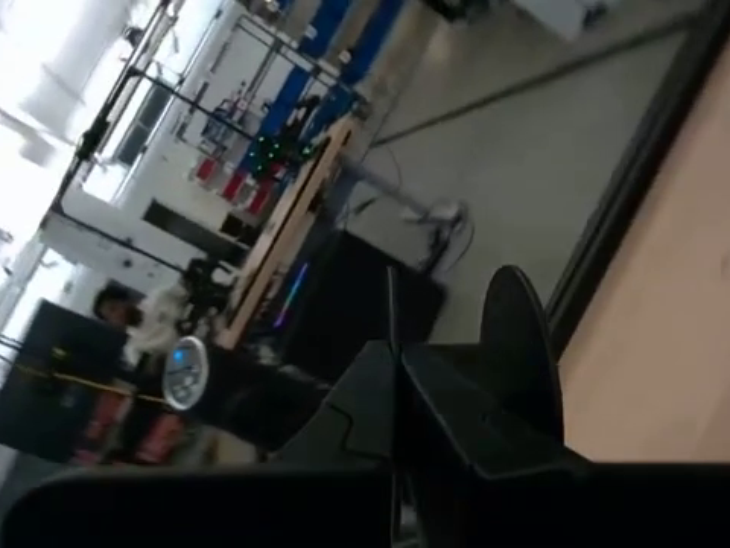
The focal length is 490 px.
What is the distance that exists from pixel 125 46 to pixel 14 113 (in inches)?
43.88

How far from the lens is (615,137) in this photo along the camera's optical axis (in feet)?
5.671

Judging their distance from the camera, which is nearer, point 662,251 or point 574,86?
point 662,251

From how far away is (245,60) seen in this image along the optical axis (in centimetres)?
438.2

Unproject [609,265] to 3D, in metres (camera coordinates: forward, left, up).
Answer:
(0.401, -0.198, 0.007)

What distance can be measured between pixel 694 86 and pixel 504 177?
6.329ft

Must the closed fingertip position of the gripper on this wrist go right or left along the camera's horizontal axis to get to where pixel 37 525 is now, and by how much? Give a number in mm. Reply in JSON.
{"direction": "left", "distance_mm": 33}

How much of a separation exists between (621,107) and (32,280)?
4121 mm

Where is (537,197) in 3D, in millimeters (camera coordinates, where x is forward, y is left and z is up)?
(1965, -685, 305)

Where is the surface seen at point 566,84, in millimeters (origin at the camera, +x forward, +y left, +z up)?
(2181, -890, 836)

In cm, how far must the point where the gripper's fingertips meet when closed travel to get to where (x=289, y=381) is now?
77.3

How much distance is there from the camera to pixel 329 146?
224.4 cm

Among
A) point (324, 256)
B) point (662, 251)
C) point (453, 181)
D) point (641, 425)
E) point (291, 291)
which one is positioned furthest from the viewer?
point (453, 181)

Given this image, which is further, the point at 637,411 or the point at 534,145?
the point at 534,145

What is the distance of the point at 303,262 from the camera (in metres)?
2.368

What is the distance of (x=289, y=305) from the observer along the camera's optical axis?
2215 mm

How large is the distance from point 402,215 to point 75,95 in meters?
3.026

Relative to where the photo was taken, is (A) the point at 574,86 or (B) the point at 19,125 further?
(B) the point at 19,125

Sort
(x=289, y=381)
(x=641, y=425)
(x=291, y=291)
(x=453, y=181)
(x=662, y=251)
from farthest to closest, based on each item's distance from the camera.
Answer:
1. (x=453, y=181)
2. (x=291, y=291)
3. (x=289, y=381)
4. (x=662, y=251)
5. (x=641, y=425)

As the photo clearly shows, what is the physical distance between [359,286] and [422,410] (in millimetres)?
1957

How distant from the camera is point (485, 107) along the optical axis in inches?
111.46

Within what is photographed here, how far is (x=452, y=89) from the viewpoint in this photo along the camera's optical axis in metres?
3.494

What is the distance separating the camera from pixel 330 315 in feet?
6.546

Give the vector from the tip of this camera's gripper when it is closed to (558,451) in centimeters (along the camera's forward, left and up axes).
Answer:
(-4.8, -1.6, -0.2)

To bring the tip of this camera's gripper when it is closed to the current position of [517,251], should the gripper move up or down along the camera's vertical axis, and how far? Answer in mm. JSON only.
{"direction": "up", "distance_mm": 105}

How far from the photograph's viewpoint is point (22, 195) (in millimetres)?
3872

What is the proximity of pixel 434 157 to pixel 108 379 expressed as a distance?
88.85 inches
